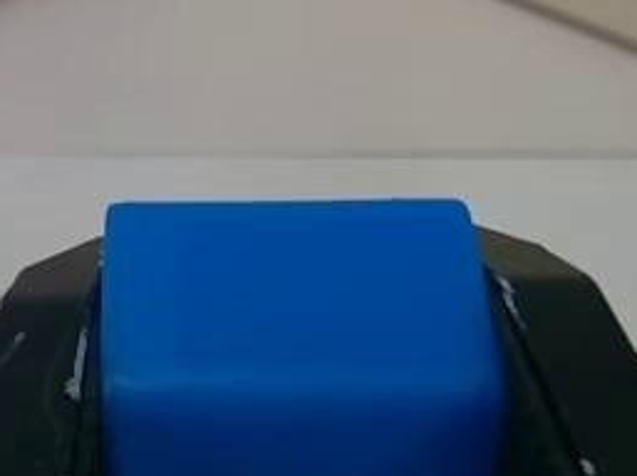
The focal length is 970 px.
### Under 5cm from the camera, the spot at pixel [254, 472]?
no

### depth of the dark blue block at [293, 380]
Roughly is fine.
7cm

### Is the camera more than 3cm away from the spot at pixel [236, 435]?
yes

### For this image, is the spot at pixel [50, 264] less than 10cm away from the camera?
yes

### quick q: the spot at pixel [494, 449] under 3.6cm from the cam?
no

